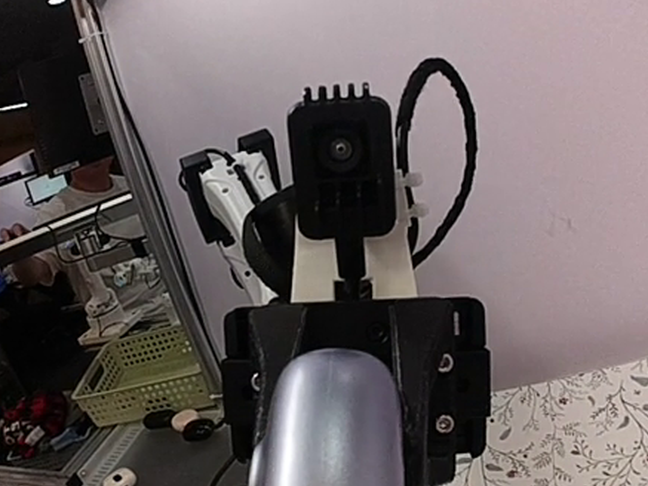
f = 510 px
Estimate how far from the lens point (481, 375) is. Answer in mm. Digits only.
187
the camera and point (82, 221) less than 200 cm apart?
yep
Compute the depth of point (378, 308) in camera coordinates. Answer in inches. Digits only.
6.9
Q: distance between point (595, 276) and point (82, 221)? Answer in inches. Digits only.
34.2
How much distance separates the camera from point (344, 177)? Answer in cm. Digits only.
17.7
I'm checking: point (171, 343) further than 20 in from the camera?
yep
